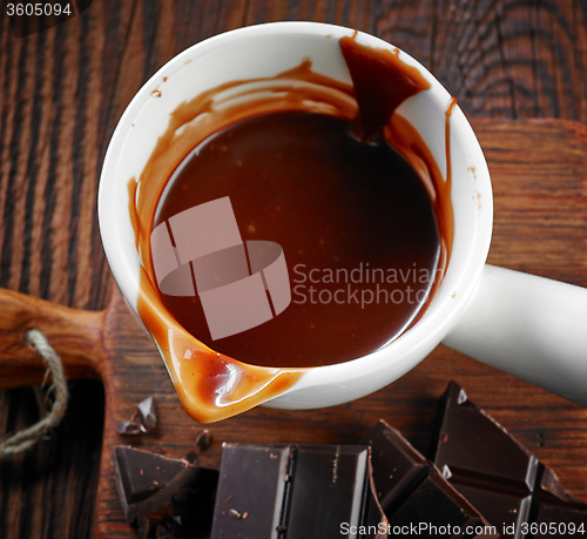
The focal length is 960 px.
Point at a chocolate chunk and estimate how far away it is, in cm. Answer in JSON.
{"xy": [164, 492], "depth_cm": 25.8}
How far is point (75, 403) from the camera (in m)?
0.301
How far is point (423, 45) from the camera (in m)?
0.312
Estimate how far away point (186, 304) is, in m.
0.234
